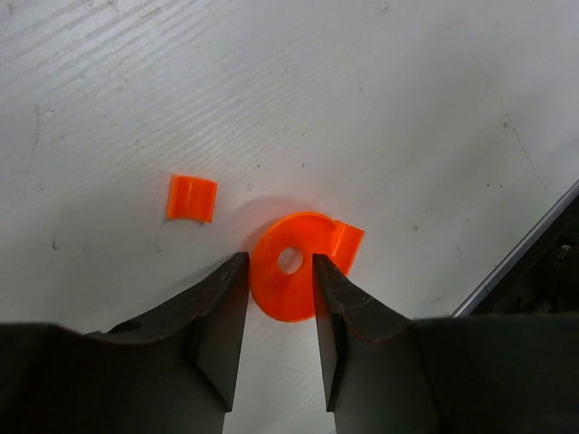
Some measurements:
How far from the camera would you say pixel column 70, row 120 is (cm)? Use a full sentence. Relative to the camera, pixel column 70, row 120 sits at a depth of 11.4 cm.
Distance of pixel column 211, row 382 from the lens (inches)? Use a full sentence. Pixel column 211, row 382 lies at roughly 3.3 in from the camera.
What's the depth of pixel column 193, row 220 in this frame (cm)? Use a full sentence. In camera coordinates, pixel column 193, row 220 has a depth of 13.9 cm.
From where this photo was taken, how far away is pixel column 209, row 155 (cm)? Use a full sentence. The camera sees pixel column 209, row 155 at a depth of 13.7 cm.
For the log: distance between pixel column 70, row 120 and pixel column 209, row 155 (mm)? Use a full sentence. The estimated distance from pixel column 209, row 155 to pixel column 70, row 120 is 47 mm.
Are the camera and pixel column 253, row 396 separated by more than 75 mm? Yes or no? yes
